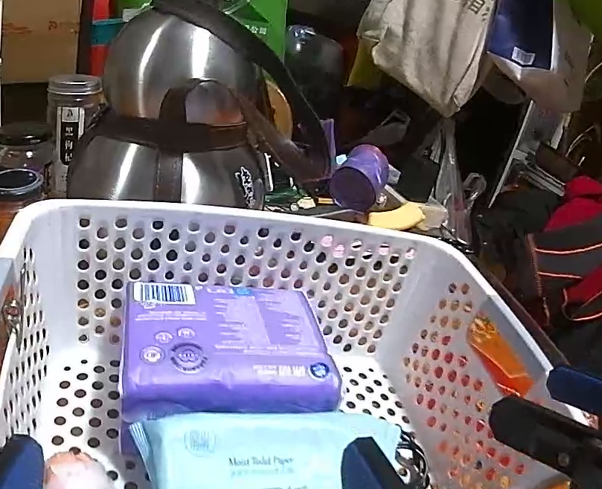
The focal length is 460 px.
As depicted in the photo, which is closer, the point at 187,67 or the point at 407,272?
the point at 187,67

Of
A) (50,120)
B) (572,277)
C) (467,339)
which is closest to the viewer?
(467,339)

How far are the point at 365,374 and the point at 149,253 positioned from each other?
0.654ft

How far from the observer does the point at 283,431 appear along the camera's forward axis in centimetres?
21.8

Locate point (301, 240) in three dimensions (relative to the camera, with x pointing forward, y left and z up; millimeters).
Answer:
(311, 0, 3)

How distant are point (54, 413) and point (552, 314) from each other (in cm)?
80.5

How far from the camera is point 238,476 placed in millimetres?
193

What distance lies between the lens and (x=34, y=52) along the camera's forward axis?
669 millimetres

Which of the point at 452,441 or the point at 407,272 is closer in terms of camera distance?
the point at 452,441

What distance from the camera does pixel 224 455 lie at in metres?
0.198

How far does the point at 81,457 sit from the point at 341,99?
1.050 meters

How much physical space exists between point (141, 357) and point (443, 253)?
0.232m

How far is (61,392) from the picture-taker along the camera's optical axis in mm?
255

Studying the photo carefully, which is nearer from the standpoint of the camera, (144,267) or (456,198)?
(144,267)

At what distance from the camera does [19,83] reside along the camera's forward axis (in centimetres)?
68.6

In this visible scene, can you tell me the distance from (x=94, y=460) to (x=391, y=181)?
639 mm

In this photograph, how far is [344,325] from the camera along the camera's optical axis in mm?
359

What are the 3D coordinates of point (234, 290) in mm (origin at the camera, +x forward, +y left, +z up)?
(287, 42, -29)

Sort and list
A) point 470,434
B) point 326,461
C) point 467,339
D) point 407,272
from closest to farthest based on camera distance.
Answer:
point 326,461 < point 470,434 < point 467,339 < point 407,272

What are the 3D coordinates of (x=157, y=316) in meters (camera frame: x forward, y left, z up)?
(0.244, 0.080, -0.040)

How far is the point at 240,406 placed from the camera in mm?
220

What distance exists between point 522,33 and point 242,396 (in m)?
0.742

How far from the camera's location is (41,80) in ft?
2.315
